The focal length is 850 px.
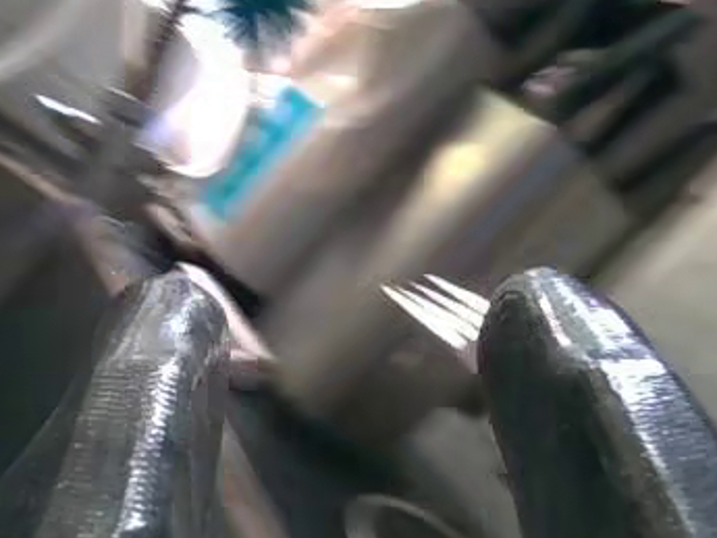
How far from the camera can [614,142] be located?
51.7 cm

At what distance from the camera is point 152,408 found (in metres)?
0.067

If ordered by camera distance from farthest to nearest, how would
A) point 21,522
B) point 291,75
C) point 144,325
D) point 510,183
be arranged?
point 291,75, point 510,183, point 144,325, point 21,522

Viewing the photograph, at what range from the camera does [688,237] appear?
712 mm

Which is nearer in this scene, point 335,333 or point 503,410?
point 503,410

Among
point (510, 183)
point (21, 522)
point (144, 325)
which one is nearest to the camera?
point (21, 522)

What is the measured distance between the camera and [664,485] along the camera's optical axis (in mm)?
62

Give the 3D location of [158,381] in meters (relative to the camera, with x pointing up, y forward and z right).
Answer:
(-0.010, 0.070, -0.017)

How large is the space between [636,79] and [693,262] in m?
0.258

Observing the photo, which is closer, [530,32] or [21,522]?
[21,522]

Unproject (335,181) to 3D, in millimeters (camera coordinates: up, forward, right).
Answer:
(54, 521, -15)

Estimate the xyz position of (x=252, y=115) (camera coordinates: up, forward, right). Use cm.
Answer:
(10.7, 58.0, -7.5)

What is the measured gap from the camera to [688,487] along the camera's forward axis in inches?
2.45

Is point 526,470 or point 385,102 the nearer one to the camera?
point 526,470

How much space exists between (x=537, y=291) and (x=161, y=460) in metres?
0.047

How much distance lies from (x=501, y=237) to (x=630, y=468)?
42.9 centimetres

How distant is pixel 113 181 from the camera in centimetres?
37.2

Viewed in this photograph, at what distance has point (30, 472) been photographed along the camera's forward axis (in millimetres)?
62

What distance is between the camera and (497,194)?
484 mm

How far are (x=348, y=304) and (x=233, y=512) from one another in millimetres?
164

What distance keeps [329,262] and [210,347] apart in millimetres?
430

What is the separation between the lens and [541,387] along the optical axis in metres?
0.082

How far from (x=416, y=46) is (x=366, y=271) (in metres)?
0.143
